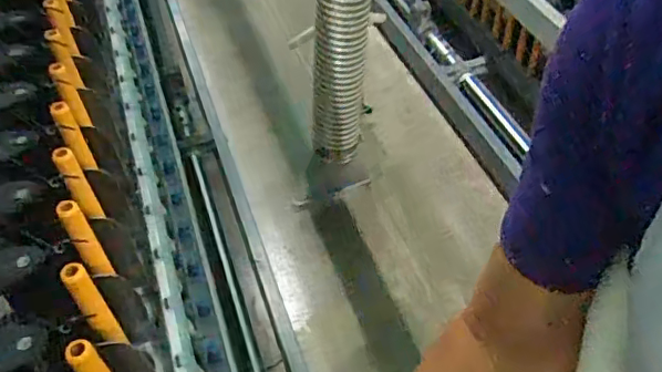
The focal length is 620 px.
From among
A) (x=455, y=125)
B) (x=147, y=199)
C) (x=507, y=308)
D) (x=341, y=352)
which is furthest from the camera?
(x=455, y=125)

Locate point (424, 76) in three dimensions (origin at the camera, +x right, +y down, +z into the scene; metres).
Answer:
(0.285, -0.332, 1.890)

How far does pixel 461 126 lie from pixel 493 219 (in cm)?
32.9

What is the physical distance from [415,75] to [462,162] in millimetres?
303

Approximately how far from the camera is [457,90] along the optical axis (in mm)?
1851

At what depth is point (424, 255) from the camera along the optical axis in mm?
1559

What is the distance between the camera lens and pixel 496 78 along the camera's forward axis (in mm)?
1781

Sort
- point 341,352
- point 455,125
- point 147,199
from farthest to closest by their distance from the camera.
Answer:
point 455,125
point 341,352
point 147,199

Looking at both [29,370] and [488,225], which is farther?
[488,225]

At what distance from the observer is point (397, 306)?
1.477 m

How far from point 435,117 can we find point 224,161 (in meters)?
0.635

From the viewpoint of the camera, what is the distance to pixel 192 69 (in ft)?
6.618

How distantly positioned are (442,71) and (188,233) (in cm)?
119.5

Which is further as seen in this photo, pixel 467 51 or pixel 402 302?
pixel 467 51

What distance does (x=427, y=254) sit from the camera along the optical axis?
1560mm

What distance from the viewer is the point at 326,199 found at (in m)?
1.599

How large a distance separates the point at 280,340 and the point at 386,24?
0.906m

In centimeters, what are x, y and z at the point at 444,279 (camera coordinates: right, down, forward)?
(27.8, 22.9, 151.8)

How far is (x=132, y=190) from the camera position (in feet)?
2.493

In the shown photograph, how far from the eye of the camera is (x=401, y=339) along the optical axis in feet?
4.706

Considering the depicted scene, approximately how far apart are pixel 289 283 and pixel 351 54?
0.622 meters

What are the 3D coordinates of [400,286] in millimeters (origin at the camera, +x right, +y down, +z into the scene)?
(167, 242, 1496)

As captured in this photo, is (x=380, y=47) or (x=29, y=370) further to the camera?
(x=380, y=47)
